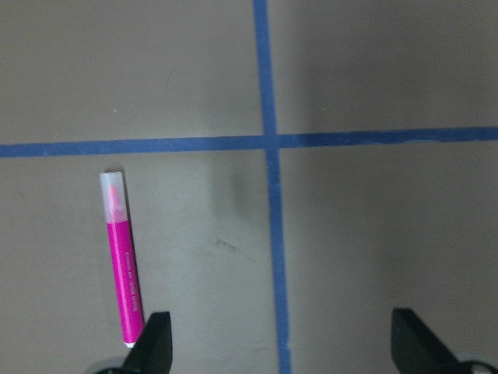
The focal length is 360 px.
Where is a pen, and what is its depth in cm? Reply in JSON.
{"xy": [111, 181], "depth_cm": 26.5}
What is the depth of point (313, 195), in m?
0.27
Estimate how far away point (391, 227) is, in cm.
26.5
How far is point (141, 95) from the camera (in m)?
0.26
